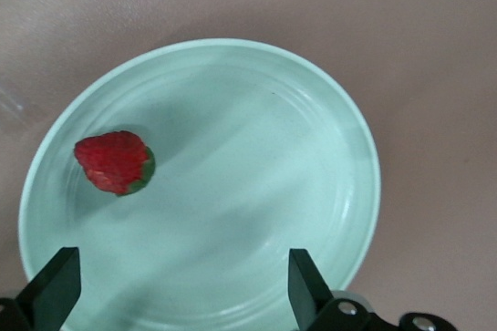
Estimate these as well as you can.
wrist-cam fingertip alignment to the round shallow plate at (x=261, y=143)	4 centimeters to the right; 5 centimeters up.
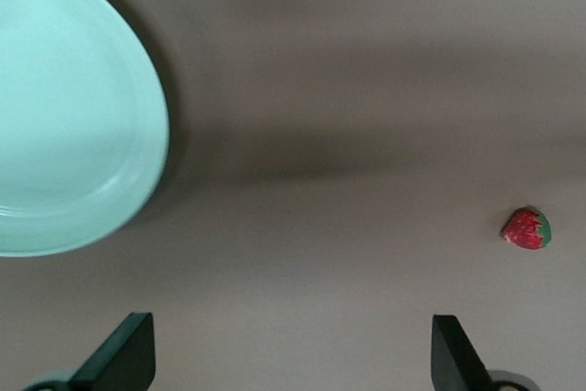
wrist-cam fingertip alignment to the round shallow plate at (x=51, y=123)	16 centimeters to the left; 6 centimeters up.
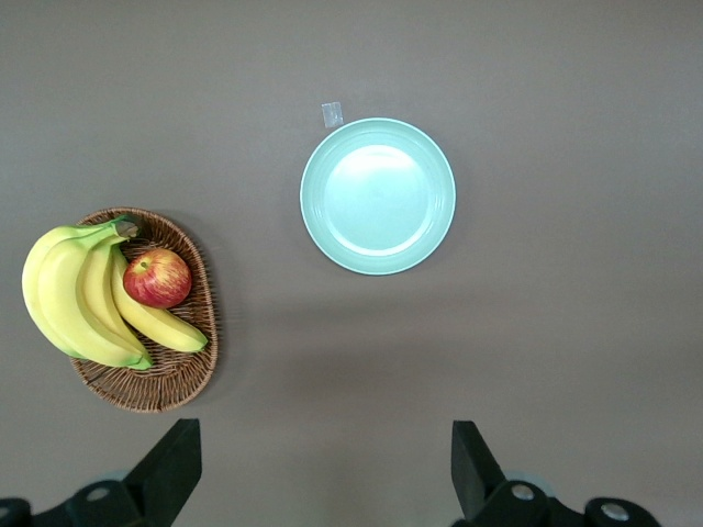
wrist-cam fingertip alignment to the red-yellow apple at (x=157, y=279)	23 centimeters to the left; 2 centimeters up.
